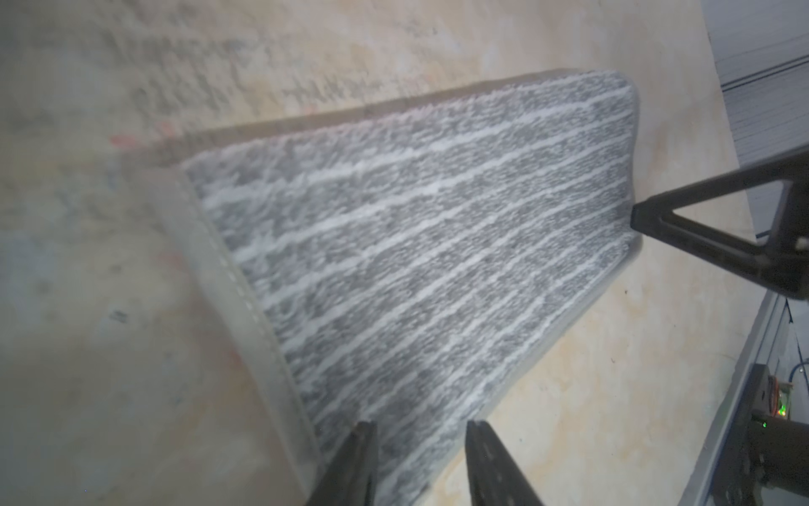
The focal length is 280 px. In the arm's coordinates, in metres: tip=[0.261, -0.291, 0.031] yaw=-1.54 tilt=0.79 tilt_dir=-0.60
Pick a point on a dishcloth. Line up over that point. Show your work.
Dishcloth: at (416, 263)
Going straight down, the gripper lands at: (392, 410)
Offset right in the image ~ 0.006 m
Offset up in the image ~ 0.051 m
Image right, in the arm's axes = (cos(yaw), sin(yaw)) = (cos(-1.54), sin(-1.54)) = (0.031, -1.000)
Image up, in the arm's axes = (-sin(yaw), cos(yaw)) = (1.000, 0.031)
Move = offset right * image right + offset up * image up = 0.006 * (0.031, -1.000) + 0.051 * (1.000, 0.031) = (0.051, -0.004) m
Goal = tip + move = (0.261, -0.291) + (0.051, -0.004) = (0.312, -0.295) m
Length of the move = sqrt(0.051**2 + (-0.004)**2) = 0.051 m
Lined up before the move (within 0.02 m)? 0.051 >= 0.02, so no
